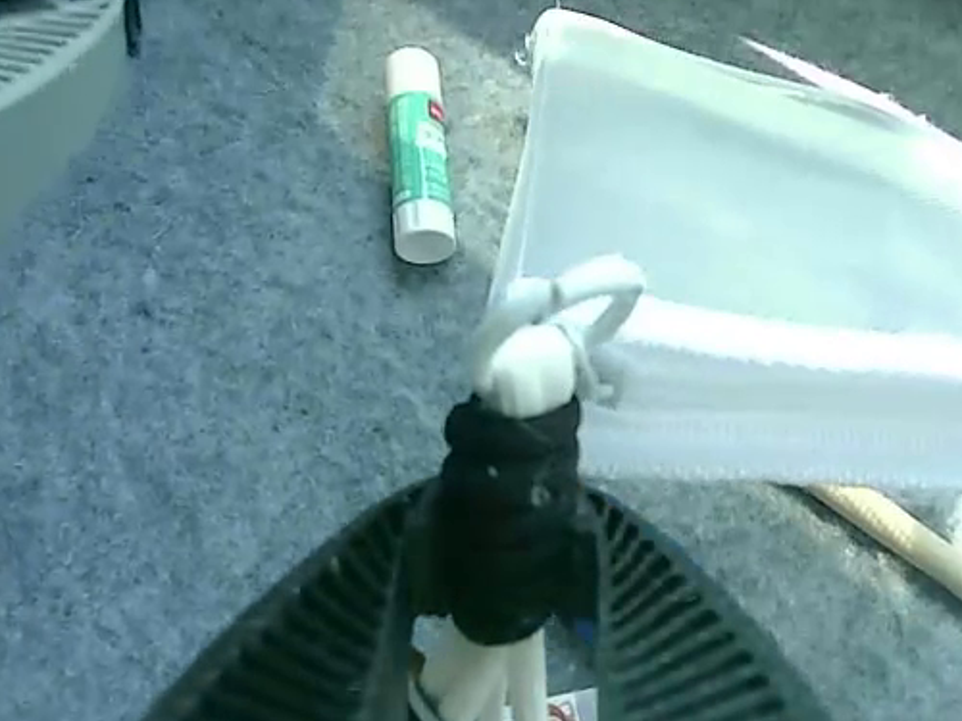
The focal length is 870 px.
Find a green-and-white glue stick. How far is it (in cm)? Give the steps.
Pixel: (418, 156)
Edge pixels: (390, 157), (447, 154)
Apparent size = sqrt((447 - 390)^2 + (157 - 154)^2) = 57 px
Actual size: about 1.9 cm
Distance from the camera = focal length * actual size / apparent size = 870 * 1.9 / 57 = 29.0 cm
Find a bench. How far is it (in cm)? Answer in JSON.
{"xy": [168, 454], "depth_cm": 25.9}
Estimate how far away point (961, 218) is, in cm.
29.7
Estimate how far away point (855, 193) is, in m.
0.302
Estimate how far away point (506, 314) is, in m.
0.107
